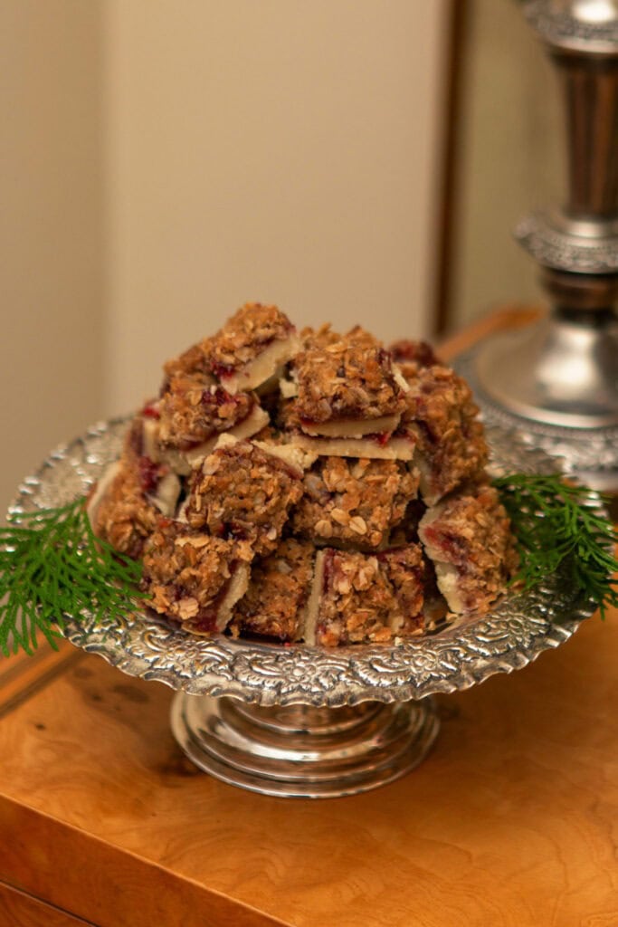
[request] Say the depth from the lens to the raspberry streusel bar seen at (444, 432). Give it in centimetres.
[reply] about 101.5 centimetres
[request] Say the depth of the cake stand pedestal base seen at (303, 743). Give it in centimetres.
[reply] about 106.2 centimetres
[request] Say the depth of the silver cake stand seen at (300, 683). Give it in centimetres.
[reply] about 94.3 centimetres
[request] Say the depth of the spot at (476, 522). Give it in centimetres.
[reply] about 101.7 centimetres
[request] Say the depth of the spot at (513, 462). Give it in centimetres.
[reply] about 114.8 centimetres
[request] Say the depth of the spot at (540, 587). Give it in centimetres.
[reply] about 102.4 centimetres
